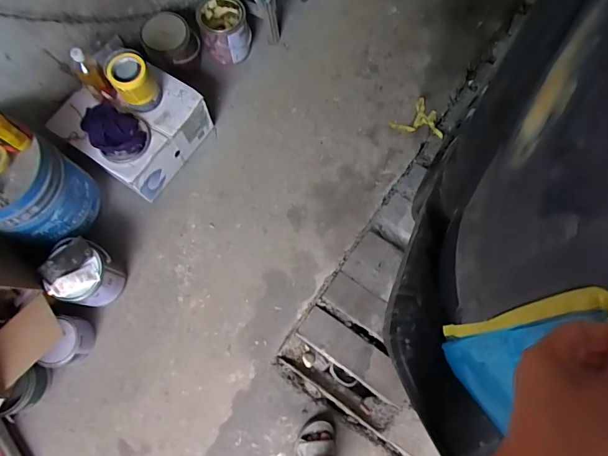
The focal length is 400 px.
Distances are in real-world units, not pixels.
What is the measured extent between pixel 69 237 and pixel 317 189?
27.68 inches

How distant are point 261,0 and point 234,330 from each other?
3.246ft

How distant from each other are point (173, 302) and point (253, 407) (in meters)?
0.363

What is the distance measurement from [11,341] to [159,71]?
80.1cm

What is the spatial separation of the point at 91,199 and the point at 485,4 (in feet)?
5.013

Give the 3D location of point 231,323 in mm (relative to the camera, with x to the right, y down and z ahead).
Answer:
(-203, 268, 1128)

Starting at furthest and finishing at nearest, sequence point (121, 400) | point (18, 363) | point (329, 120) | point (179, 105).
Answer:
1. point (329, 120)
2. point (179, 105)
3. point (121, 400)
4. point (18, 363)

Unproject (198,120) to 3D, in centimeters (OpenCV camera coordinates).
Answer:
(-31.7, -32.3, 120.4)

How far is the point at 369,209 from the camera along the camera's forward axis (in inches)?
49.86

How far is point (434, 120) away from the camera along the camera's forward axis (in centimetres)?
137.2

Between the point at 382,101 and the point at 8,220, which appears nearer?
the point at 8,220

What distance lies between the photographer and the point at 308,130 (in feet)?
4.402

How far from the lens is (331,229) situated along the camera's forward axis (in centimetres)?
125.0

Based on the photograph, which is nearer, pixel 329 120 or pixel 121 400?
pixel 121 400

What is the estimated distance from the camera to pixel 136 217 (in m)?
1.190

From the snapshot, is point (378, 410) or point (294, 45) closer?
point (378, 410)

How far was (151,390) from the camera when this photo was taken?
3.526 ft

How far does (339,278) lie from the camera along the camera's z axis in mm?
1205

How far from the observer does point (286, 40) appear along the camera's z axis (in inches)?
56.81

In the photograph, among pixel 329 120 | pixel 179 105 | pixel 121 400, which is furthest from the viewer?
pixel 329 120

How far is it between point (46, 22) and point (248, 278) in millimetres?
832

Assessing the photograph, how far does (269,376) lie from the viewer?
111.8 cm

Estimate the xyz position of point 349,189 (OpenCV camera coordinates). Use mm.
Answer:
(145, -122, 1279)
